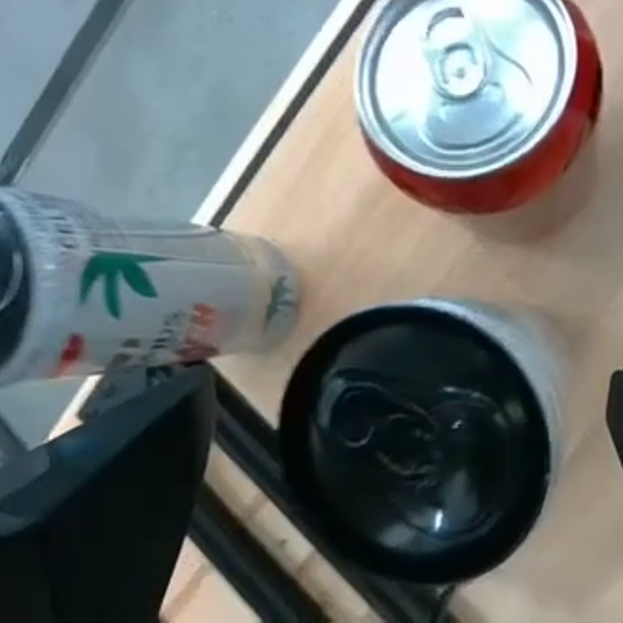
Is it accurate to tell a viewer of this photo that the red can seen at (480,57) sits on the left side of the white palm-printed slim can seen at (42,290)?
no
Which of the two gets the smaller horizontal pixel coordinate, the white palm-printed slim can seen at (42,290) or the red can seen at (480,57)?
the white palm-printed slim can
